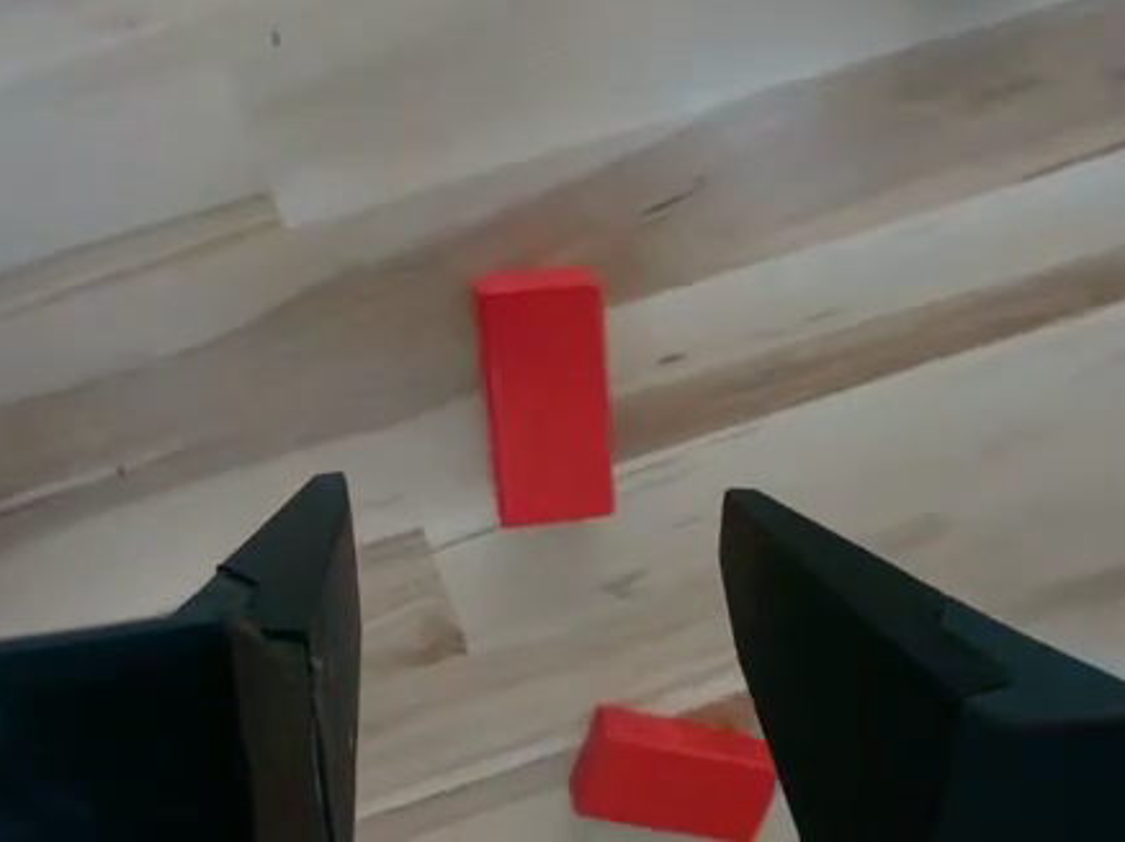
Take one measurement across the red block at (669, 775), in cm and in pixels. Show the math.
Actual size ≈ 6.3 cm
Opposite edges: (579, 757), (771, 796)
Size in the image = √((771 − 579)² + (796 − 757)²) = 196 px
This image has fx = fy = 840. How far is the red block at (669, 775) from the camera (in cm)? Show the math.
Distance from the camera = focal length × actual size / size in the image = 840 × 6.3 / 196 = 27.0 cm
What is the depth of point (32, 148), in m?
0.20
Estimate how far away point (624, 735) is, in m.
0.26
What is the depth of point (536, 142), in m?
0.21
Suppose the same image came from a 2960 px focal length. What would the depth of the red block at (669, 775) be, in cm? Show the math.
Distance from the camera = focal length × actual size / size in the image = 2960 × 6.3 / 196 = 95.1 cm
